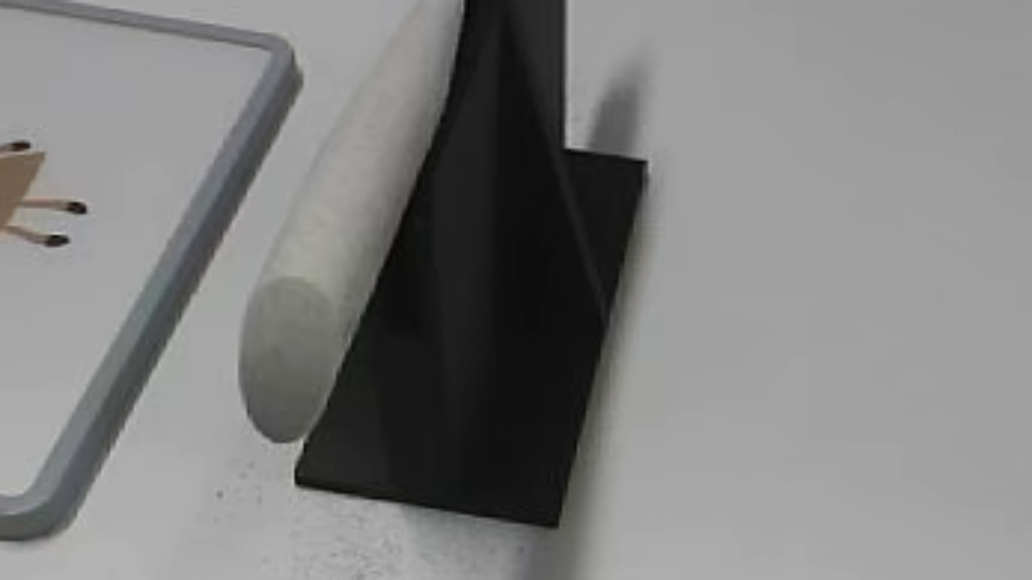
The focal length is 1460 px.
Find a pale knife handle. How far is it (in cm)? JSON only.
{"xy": [310, 295], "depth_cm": 26.8}
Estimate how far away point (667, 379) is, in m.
0.45
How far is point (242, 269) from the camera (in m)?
0.47
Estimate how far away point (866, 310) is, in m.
0.47
